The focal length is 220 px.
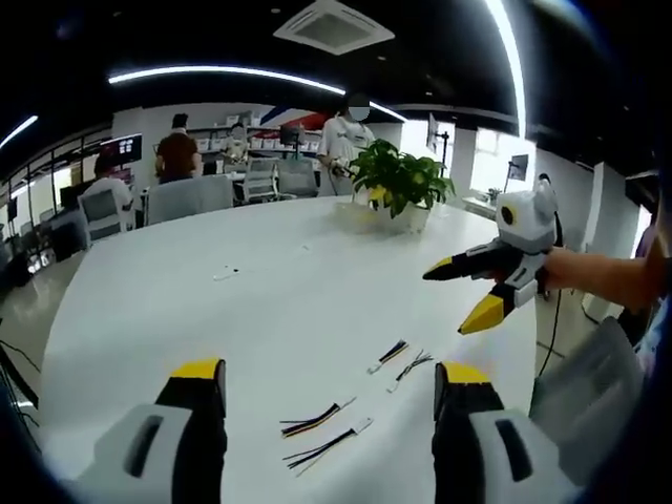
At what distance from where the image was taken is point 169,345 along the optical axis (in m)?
0.237

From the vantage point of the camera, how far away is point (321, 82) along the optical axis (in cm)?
371.0

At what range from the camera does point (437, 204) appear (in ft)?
5.288

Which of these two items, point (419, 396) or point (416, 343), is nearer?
point (419, 396)

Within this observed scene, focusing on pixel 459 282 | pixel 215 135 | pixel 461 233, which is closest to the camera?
pixel 459 282

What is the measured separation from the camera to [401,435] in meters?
0.171

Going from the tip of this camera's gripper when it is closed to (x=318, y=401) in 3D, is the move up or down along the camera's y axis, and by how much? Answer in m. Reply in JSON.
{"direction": "down", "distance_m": 0.106}

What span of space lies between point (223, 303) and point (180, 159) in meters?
2.391

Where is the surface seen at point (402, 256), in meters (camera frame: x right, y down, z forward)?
(0.187, -0.010, 0.590)

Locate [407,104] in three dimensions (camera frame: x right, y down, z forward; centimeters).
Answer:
(196.2, -416.6, 461.9)

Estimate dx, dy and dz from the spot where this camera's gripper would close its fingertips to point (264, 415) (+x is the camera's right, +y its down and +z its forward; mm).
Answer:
(-72, 114, 60)

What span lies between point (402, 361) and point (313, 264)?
1.000ft

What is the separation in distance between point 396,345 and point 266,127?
6.030m

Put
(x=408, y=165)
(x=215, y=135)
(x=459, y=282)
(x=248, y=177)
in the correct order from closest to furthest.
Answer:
(x=459, y=282) < (x=408, y=165) < (x=248, y=177) < (x=215, y=135)

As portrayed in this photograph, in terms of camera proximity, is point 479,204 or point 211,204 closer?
point 211,204

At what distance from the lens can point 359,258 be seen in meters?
0.556

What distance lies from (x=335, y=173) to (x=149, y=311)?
1383 millimetres

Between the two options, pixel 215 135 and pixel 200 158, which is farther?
pixel 215 135

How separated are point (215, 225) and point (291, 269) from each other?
0.435m

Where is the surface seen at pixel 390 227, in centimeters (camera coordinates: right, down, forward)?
(19.3, -11.5, 75.2)

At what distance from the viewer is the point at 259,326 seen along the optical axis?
1.022ft

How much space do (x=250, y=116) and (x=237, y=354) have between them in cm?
611.7

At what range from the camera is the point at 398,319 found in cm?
35.2

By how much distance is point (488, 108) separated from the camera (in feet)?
10.609

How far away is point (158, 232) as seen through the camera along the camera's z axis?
62.2cm

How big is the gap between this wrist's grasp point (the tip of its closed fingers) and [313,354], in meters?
0.170

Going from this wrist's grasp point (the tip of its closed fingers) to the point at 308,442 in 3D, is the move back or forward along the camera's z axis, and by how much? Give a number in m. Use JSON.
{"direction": "forward", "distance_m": 0.038}
